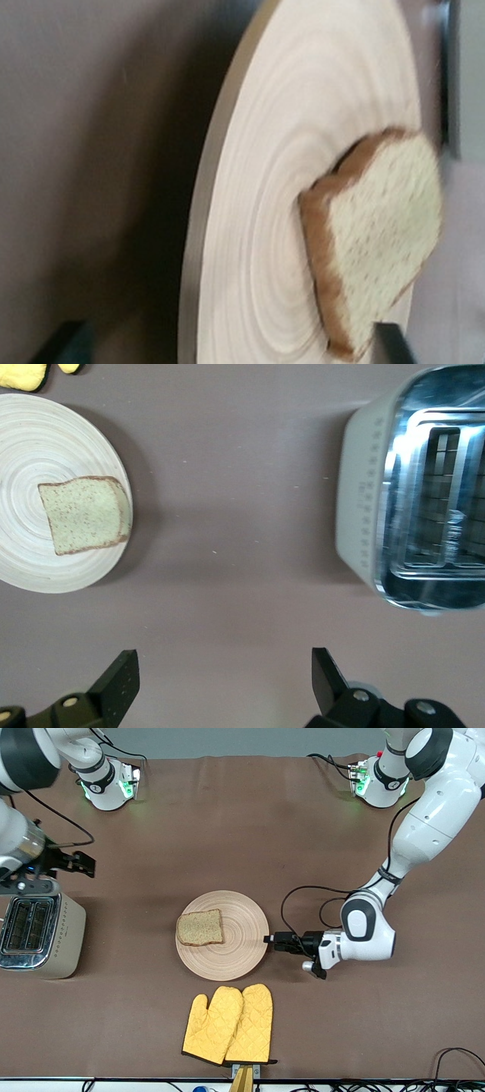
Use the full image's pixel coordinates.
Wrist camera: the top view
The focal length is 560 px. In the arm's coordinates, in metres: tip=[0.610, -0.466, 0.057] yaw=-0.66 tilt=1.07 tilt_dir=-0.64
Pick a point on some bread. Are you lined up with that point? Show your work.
Bread: pixel (376, 232)
Spot straight below the gripper: (187, 352)
Offset right in the image ≈ 0.208 m
Offset up in the image ≈ -0.003 m
Image right, in the arm's axes = (cos(yaw), sin(yaw)) = (cos(-0.66), sin(-0.66)) = (0.790, -0.613)
Image up, in the arm's axes = (-sin(yaw), cos(yaw)) = (0.613, 0.790)
Move = offset right × image right + offset up × image up = 0.208 × (0.790, -0.613) + (-0.003) × (0.613, 0.790) = (0.162, -0.130) m
New position = tip + move = (0.610, -0.466) + (0.162, -0.130) = (0.772, -0.596) m
Distance to move = √(0.162² + (-0.130)²) = 0.208 m
Lined up (within 0.02 m)? 0.208 ≥ 0.02, so no
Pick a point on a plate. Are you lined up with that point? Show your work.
Plate: pixel (262, 232)
Spot straight below the gripper: (187, 352)
Offset right in the image ≈ 0.104 m
Offset up in the image ≈ 0.015 m
Image right, in the arm's axes = (cos(yaw), sin(yaw)) = (cos(-0.66), sin(-0.66)) = (0.790, -0.613)
Image up, in the arm's axes = (-sin(yaw), cos(yaw)) = (0.613, 0.790)
Move = offset right × image right + offset up × image up = 0.104 × (0.790, -0.613) + 0.015 × (0.613, 0.790) = (0.091, -0.052) m
New position = tip + move = (0.610, -0.466) + (0.091, -0.052) = (0.701, -0.518) m
Distance to move = √(0.091² + (-0.052)²) = 0.105 m
Lined up (within 0.02 m)? 0.105 ≥ 0.02, so no
